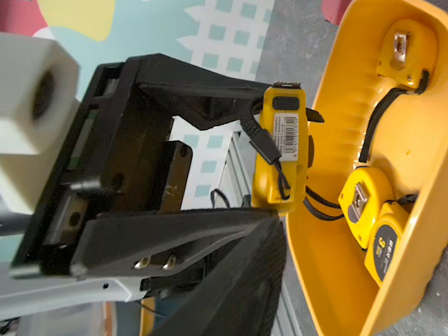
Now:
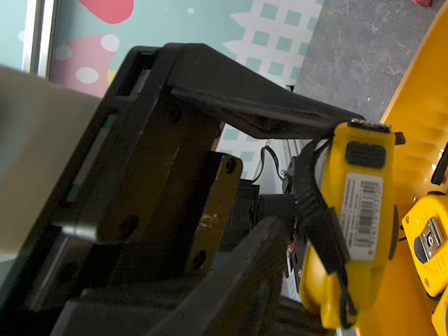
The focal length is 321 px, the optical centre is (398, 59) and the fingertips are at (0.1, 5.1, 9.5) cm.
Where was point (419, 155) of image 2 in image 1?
[347, 142]
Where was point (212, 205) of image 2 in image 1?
[172, 179]
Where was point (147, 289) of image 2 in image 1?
[142, 212]
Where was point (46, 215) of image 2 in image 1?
[54, 179]
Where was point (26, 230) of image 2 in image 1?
[39, 192]
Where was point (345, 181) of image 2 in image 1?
[273, 118]
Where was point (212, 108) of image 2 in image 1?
[170, 98]
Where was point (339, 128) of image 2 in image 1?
[267, 91]
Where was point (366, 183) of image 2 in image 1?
[288, 118]
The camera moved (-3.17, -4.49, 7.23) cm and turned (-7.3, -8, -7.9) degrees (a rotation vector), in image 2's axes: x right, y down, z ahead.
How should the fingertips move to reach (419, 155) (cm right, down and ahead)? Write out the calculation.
Same point in image 1: (347, 142)
Lens distortion: small
Corrected for the turn = (347, 142) rotated by (7.3, 8, 7.9) degrees = (385, 94)
Disparity in y = 94 - 155 = -61 px
Pixels from centre = 94 - 59 = 35 px
Depth = (focal length · move down - pixels from centre · move ahead) / disparity = (321 · (-4.49) - 35 · 7.23) / (-61) = (-1441.29 - 253.05) / (-61) = -1694.34 / (-61) = 27.8 cm
Right of the camera ≈ 1.8 cm
Down from the camera ≈ 7.7 cm
Offset = (right, down, depth) - fingertips = (1.8, 7.7, 27.8) - (0.1, 5.1, 9.5) = (1.7, 2.6, 18.3) cm
Would closing now pinch that exact spot? no
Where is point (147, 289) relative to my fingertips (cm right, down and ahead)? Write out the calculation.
Same point in image 1: (142, 212)
Lens distortion: small
Corrected for the turn = (142, 212) rotated by (7.3, 8, 7.9) degrees = (204, 125)
Disparity in y = 125 - 289 = -164 px
Pixels from centre = 125 - 59 = 66 px
Depth = (focal length · move down - pixels from centre · move ahead) / disparity = (321 · (-4.49) - 66 · 7.23) / (-164) = (-1441.29 - 477.18) / (-164) = -1918.47 / (-164) = 11.7 cm
Right of the camera ≈ -9.2 cm
Down from the camera ≈ 7.8 cm
Offset = (right, down, depth) - fingertips = (-9.2, 7.8, 11.7) - (0.1, 5.1, 9.5) = (-9.3, 2.7, 2.2) cm
Would closing now pinch that exact spot? no
